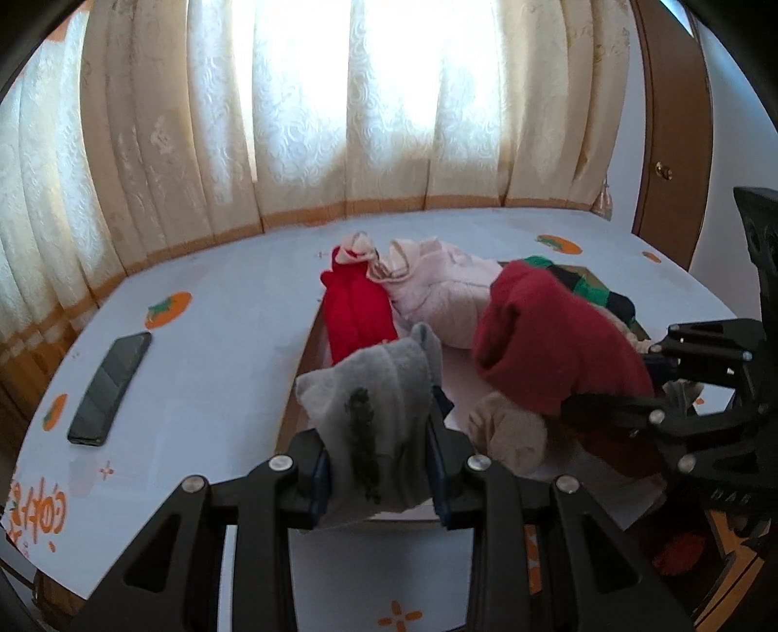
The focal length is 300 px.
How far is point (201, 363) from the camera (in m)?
0.254
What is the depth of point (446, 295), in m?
0.213
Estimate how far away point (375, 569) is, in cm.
12.1
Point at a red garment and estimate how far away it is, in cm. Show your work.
Pixel: (358, 308)
Opposite edges: (323, 308), (387, 293)
Apparent size = √((387 - 323)² + (308 - 293)²) = 66 px
True size ≈ 5.1 cm
Distance = focal length · true size / apparent size = 300 · 5.1 / 66 = 23.2 cm
